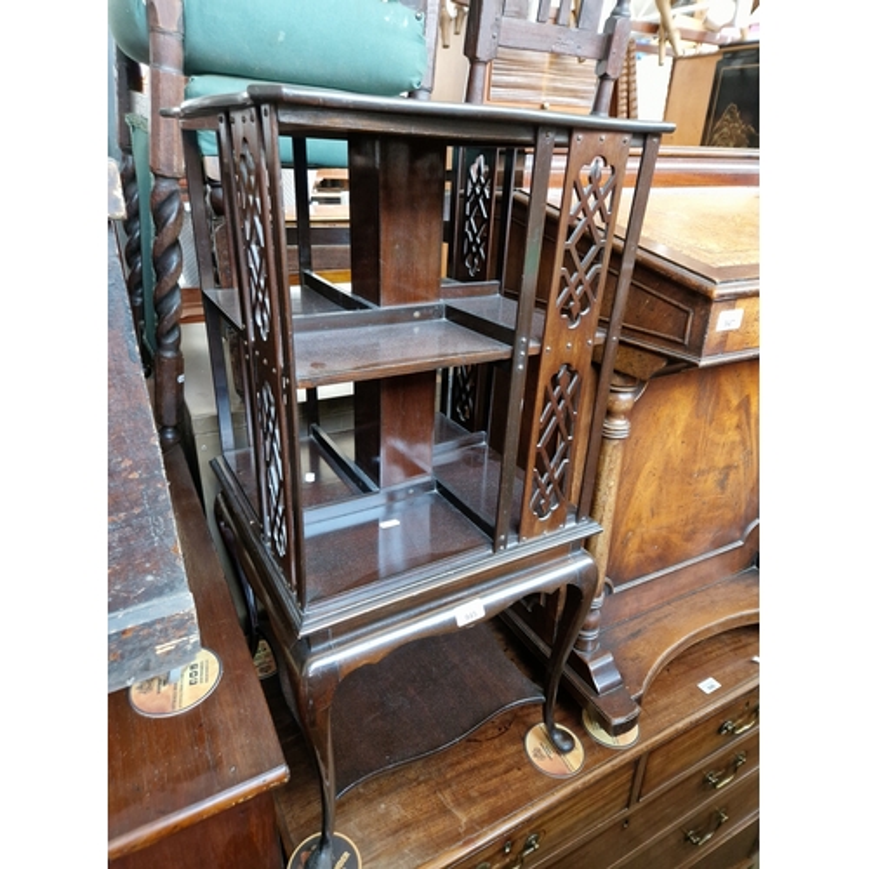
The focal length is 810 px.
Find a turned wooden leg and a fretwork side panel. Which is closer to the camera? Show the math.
Turned wooden leg: pixel (598, 544), depth ≈ 117.5 cm
Fretwork side panel: pixel (265, 329), depth ≈ 80.9 cm
Compare the depths: 80.9 < 117.5
Closer: fretwork side panel
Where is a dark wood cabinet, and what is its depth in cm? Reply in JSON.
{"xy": [671, 456], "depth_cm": 122.9}
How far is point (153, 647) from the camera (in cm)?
71.5
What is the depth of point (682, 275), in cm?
95.5
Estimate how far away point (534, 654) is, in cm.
132.3
